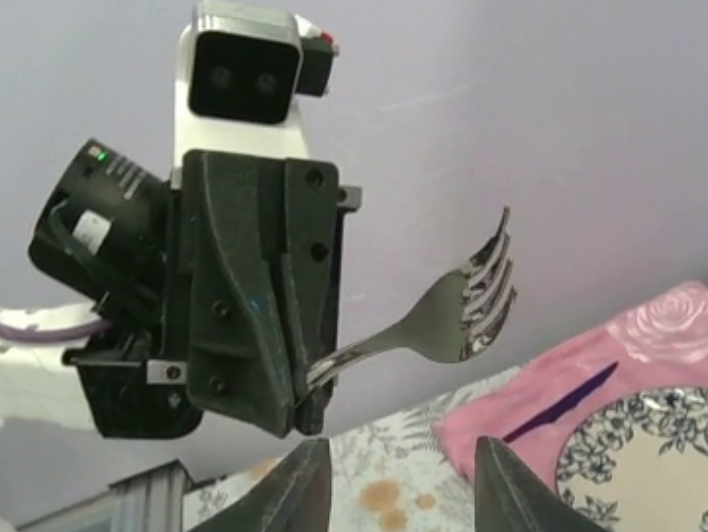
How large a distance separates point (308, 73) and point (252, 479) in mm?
654

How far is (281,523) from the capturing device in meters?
0.10

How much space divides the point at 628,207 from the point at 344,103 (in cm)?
35.0

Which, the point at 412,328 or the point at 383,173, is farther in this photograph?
the point at 383,173

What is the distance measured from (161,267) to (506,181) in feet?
1.79

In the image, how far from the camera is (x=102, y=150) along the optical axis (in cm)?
38.6

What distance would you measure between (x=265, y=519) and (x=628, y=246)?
0.87 m

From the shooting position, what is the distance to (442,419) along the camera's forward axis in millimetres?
865

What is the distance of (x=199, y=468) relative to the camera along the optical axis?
0.95 meters

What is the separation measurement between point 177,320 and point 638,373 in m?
0.62

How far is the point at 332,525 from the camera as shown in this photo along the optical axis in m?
0.78

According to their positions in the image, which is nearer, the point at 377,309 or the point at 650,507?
the point at 650,507

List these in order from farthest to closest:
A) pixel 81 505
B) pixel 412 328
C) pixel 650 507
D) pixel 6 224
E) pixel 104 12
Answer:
pixel 81 505
pixel 6 224
pixel 104 12
pixel 650 507
pixel 412 328

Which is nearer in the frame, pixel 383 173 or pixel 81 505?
pixel 383 173

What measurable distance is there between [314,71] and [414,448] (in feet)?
1.92

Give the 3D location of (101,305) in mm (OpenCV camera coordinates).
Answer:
(-126, 20, 394)

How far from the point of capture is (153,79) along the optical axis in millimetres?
737

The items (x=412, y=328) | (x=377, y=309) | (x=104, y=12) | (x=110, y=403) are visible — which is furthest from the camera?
(x=377, y=309)

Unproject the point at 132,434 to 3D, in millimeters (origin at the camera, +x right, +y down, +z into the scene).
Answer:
(-124, 95, 434)

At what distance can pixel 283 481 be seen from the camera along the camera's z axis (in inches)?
4.55

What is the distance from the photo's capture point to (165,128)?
0.76m

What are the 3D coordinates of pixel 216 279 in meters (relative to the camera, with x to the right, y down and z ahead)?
(-0.052, 0.006, 0.302)

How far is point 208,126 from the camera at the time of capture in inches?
13.06
